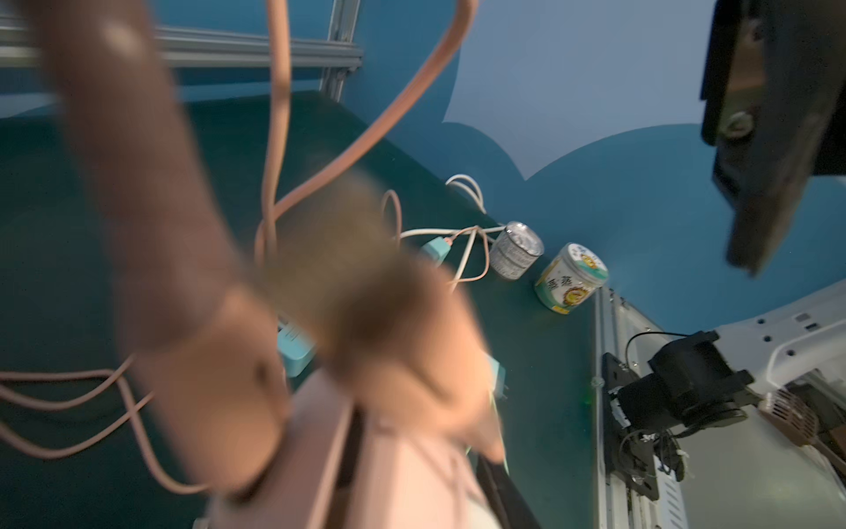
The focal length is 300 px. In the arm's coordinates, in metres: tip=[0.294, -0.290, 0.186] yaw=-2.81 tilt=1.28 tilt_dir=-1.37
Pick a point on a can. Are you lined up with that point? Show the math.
Can: at (574, 274)
Spot straight below the gripper: below the image
Gap right in the image ≈ 0.308 m
Gap up in the image ≈ 0.303 m
Image right, in the arm's axes = (cos(yaw), sin(yaw)) = (cos(-2.81), sin(-2.81)) = (-0.946, -0.326)
Image up, in the arm's axes = (-sin(yaw), cos(yaw)) = (0.326, -0.946)
Move = gap right × image right + gap up × image up = 0.308 × (-0.946, -0.326) + 0.303 × (0.326, -0.946) = (-0.193, -0.387) m
Target = tip + move = (0.294, -0.290) + (-0.193, -0.387) = (0.101, -0.677) m
Length of the move = √((-0.193)² + (-0.387)²) = 0.432 m
Lined up (within 0.02 m)? 0.432 ≥ 0.02, so no
